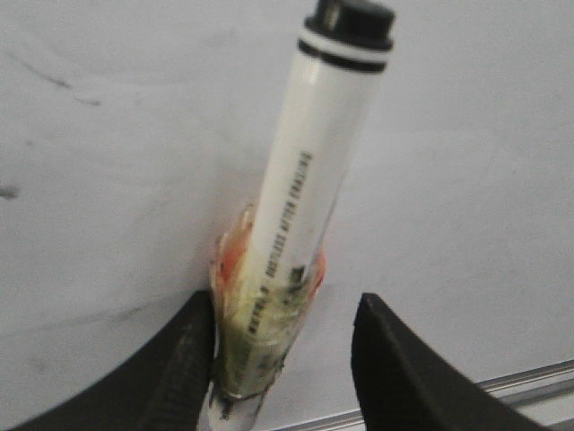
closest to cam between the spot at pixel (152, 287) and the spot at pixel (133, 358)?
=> spot at pixel (133, 358)
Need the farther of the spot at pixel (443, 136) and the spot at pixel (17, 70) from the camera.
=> spot at pixel (443, 136)
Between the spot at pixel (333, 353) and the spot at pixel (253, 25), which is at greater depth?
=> spot at pixel (333, 353)
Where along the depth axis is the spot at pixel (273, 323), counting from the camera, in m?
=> 0.099
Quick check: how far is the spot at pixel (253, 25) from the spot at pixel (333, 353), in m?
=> 0.114
